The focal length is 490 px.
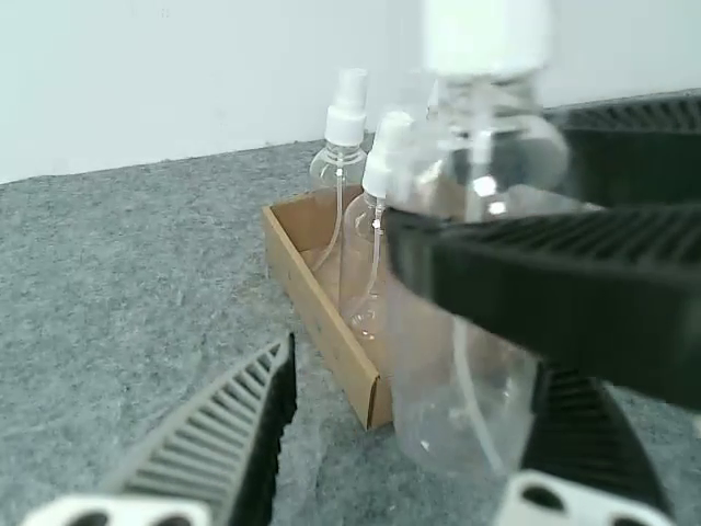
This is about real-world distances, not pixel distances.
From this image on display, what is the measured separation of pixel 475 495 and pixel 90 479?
189 mm

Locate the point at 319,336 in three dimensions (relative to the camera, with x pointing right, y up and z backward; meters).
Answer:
(-0.018, -0.040, -0.285)

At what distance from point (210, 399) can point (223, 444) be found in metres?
0.01

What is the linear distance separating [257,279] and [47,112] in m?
0.25

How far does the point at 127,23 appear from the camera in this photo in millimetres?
393

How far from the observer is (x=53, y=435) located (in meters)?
0.26

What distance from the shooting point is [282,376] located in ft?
0.35

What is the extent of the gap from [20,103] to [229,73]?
174 mm

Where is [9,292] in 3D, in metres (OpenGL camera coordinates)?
(-0.230, -0.017, -0.334)

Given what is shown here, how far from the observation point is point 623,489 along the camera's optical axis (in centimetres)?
7.6

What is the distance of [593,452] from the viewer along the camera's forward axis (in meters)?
0.08

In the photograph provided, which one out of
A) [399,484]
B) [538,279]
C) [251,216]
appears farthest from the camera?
[251,216]

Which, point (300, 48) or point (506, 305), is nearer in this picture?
point (506, 305)

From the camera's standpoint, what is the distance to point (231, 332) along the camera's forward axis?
312 millimetres

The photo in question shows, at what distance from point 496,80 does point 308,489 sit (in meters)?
0.21

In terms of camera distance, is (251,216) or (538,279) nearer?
(538,279)

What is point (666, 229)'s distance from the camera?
66 millimetres

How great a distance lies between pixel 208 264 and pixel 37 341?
114mm

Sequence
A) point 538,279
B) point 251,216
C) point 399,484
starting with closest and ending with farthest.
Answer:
1. point 538,279
2. point 399,484
3. point 251,216

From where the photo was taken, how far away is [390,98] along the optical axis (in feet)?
1.65

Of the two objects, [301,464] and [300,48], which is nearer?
[301,464]

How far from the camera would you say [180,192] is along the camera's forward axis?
0.41m

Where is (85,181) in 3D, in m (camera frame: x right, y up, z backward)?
(-0.220, 0.071, -0.413)
